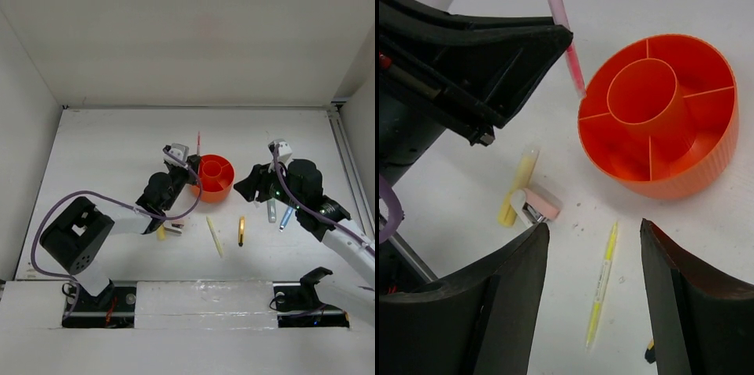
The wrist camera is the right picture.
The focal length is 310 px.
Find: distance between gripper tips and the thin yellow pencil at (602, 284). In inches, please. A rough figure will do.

about 9in

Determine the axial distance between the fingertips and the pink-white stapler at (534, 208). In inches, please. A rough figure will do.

about 6in

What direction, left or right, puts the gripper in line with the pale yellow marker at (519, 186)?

left

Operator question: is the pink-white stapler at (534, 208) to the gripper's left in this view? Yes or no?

yes

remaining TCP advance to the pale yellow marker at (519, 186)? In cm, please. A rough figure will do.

about 20cm

